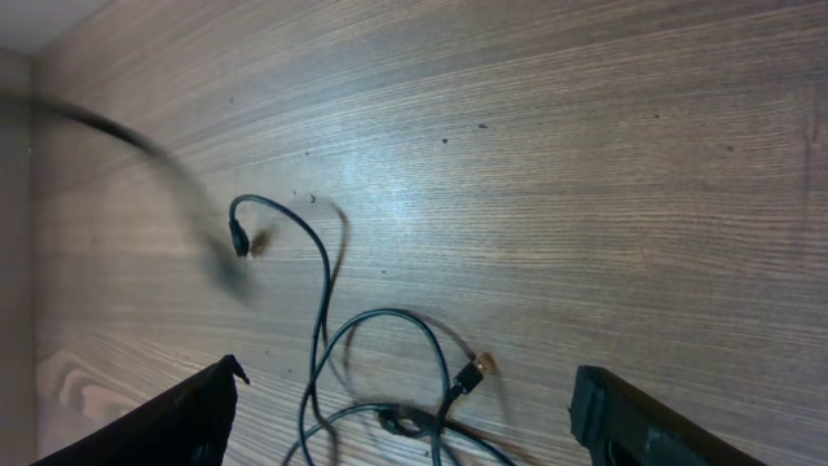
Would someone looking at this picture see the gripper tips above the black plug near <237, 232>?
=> no
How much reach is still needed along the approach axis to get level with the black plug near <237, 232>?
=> around 35.4 cm
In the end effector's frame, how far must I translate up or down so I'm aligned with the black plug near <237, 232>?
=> 12.4 cm down
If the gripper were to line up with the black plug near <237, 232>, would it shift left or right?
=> left
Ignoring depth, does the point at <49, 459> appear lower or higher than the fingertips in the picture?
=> lower
